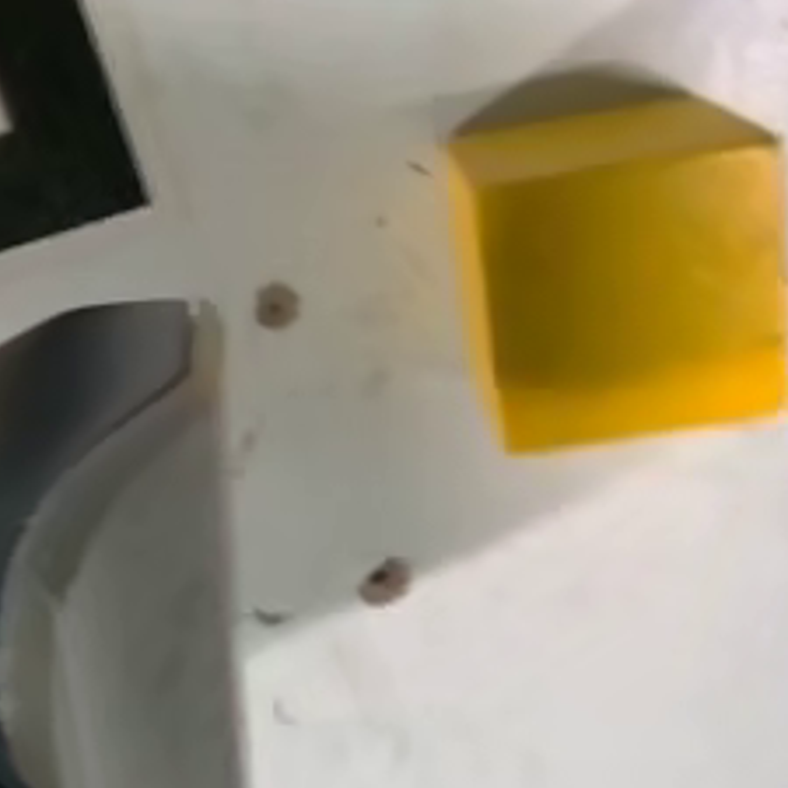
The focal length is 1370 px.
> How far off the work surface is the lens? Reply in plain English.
The camera is at 21.9 centimetres.
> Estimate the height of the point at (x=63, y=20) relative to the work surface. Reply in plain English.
It's 0.0 centimetres up.
